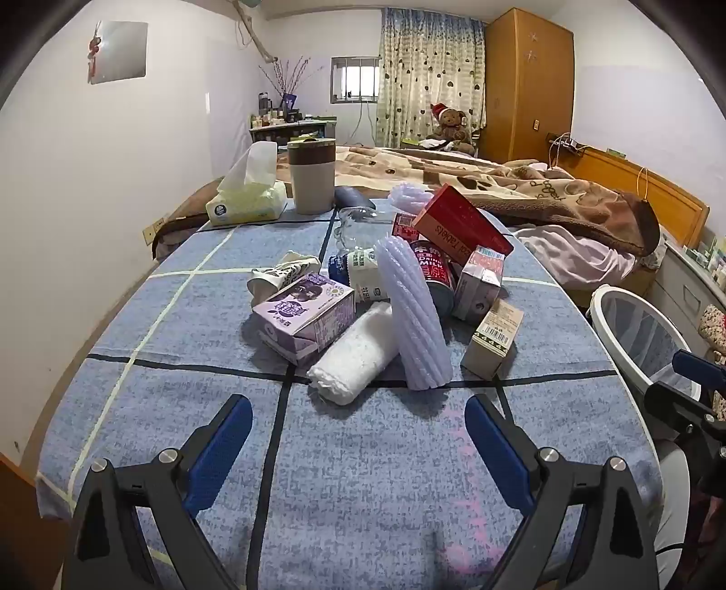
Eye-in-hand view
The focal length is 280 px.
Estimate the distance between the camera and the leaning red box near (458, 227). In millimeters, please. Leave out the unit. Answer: 264
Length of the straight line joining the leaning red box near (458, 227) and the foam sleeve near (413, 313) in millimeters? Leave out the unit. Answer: 138
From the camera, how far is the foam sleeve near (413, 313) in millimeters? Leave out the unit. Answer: 184
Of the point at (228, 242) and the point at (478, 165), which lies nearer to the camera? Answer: point at (228, 242)
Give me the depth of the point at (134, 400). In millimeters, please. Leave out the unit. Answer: 170
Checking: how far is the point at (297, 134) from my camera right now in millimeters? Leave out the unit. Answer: 2095
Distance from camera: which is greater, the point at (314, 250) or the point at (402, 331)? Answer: point at (314, 250)
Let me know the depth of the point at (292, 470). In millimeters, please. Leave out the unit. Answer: 146
